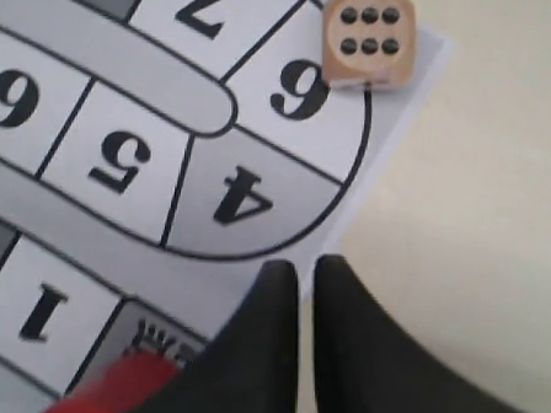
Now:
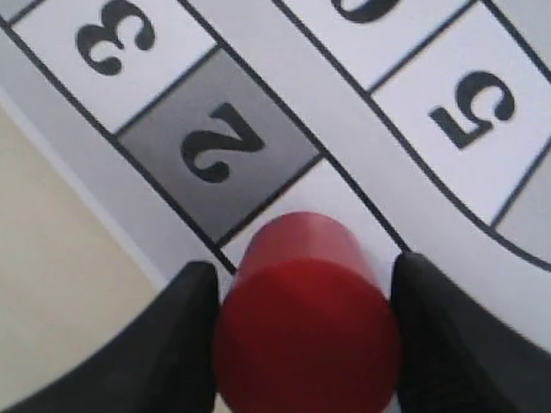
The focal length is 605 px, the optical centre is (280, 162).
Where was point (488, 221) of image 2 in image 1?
[158, 241]
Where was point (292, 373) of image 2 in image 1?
out of view
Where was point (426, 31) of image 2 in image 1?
[65, 115]
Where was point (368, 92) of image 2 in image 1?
[36, 176]
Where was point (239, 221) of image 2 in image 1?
out of view
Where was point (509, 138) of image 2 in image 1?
[153, 173]
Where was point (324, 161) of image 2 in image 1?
[22, 238]
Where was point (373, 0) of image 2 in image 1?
[18, 107]
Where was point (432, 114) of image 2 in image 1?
[90, 175]
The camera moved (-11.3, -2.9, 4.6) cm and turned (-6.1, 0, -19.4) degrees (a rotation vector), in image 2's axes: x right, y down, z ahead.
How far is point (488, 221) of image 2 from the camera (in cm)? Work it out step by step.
Match in image 1: (158, 241)
Lens distortion: small
Without the rotation = (158, 241) rotated by (6.1, 0, 19.4) degrees = (150, 133)
Disparity in x = 150 - 488 = -338 px
Pixels from centre = 150 - 280 = -130 px
Depth = (focal length × move right - pixels from centre × move ahead) / disparity = (605 × (-11.3) - (-130) × 4.6) / (-338) = (-6836.5 - (-598)) / (-338) = -6238.5 / (-338) = 18.5 cm
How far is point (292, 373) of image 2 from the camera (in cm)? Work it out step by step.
Match in image 1: out of view, so can't triangulate
Depth ≈ 10.7 cm
